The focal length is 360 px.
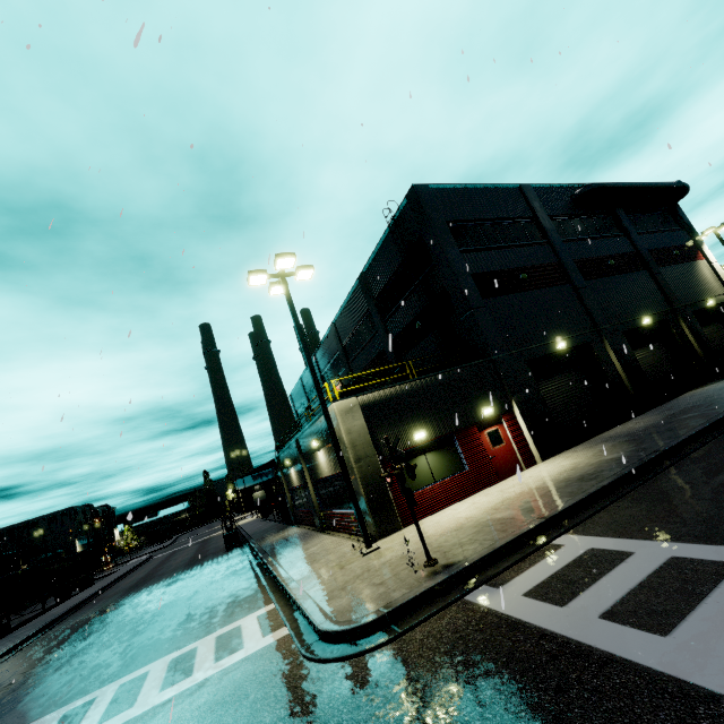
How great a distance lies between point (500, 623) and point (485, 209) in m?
20.4

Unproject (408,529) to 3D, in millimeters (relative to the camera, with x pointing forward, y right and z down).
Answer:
(12000, 1556, 5569)

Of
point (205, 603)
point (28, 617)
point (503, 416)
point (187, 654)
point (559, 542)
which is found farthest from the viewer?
point (28, 617)

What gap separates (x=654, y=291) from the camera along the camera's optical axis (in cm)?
2358

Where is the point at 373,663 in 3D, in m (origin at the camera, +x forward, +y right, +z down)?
(5.57, 0.18, 4.64)

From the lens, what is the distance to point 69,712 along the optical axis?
7895 millimetres

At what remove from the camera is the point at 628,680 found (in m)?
3.66

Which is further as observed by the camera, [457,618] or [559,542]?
[559,542]

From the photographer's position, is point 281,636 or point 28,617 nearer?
point 281,636

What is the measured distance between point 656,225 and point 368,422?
1128 inches

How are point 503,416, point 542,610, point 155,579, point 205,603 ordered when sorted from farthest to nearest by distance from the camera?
point 155,579
point 503,416
point 205,603
point 542,610

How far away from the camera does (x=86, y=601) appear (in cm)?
2653

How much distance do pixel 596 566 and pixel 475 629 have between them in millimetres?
2359

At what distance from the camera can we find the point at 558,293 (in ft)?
66.1

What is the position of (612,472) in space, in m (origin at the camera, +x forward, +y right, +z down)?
(10.16, 7.03, 3.09)

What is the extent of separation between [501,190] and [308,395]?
32.4m

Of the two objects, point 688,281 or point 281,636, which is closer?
point 281,636

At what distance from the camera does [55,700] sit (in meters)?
8.88

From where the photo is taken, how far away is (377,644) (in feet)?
19.5

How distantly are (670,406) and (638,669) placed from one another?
735 inches

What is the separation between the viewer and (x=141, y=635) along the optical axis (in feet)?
39.5

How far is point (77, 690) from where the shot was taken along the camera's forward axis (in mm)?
9039

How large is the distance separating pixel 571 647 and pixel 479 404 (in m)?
11.6
